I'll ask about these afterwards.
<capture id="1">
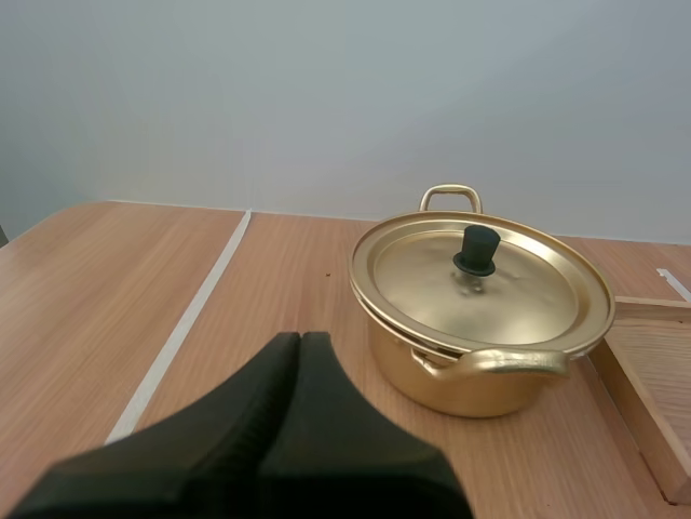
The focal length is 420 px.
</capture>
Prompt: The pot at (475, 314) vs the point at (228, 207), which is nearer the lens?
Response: The pot at (475, 314) is nearer the lens.

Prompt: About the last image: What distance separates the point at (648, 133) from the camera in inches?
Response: That's 16.6in.

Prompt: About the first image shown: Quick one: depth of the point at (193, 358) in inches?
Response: I'd say 11.8in.

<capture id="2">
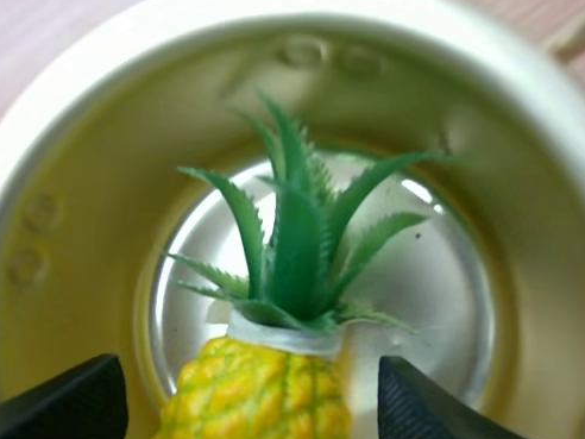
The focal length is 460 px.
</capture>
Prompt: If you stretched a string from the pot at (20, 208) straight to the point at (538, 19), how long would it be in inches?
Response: Estimated: 6.8in.

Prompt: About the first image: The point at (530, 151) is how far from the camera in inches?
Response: Close to 17.3in.

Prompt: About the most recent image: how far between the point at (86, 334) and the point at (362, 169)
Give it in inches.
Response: About 4.2in.

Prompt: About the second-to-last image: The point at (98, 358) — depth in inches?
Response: Looks like 11.6in.

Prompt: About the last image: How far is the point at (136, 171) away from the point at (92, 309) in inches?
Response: Close to 1.9in.

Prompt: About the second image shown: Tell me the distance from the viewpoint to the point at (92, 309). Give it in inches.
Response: The depth is 6.0in.

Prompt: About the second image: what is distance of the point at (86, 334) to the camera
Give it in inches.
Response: It's roughly 5.9in from the lens.

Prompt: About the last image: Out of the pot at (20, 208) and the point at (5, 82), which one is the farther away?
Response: I think the point at (5, 82).

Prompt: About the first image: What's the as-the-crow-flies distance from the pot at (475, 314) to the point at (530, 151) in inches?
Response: It comes to 10.6in.

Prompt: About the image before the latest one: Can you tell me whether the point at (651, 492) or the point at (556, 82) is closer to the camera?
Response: It's the point at (651, 492).

